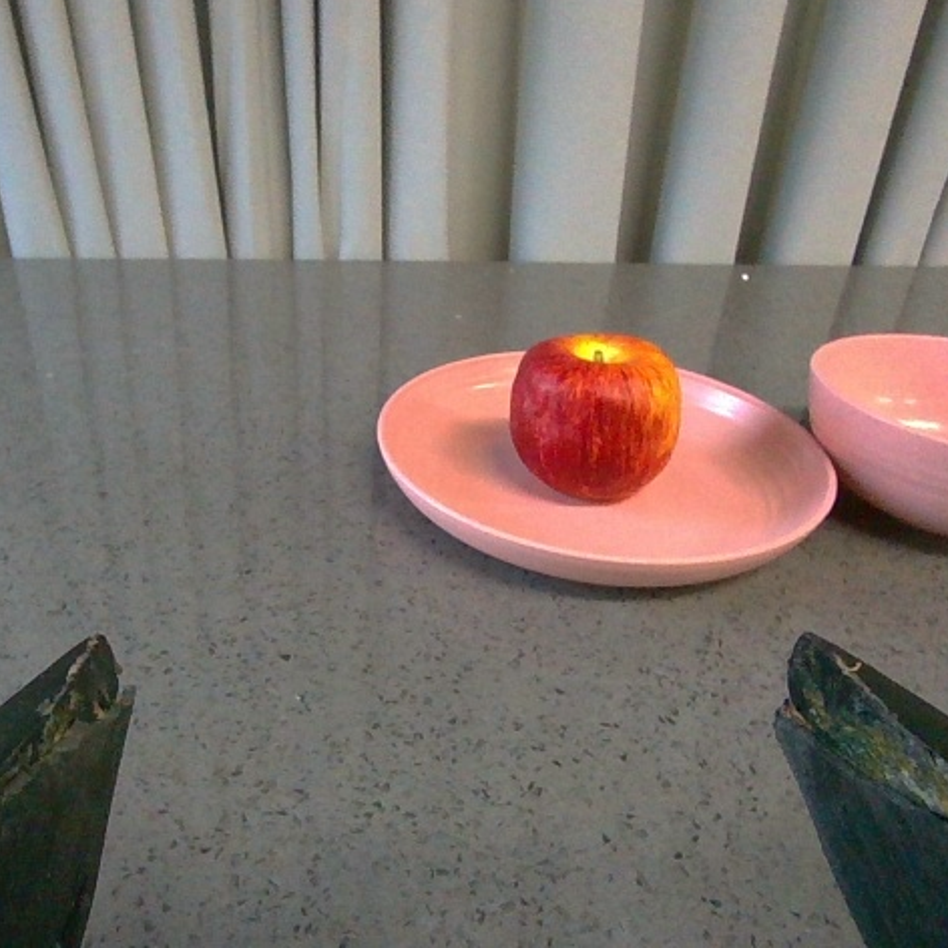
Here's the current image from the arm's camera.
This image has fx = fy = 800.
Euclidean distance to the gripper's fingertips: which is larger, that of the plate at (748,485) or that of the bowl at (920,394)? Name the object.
the bowl
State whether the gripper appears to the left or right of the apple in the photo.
left
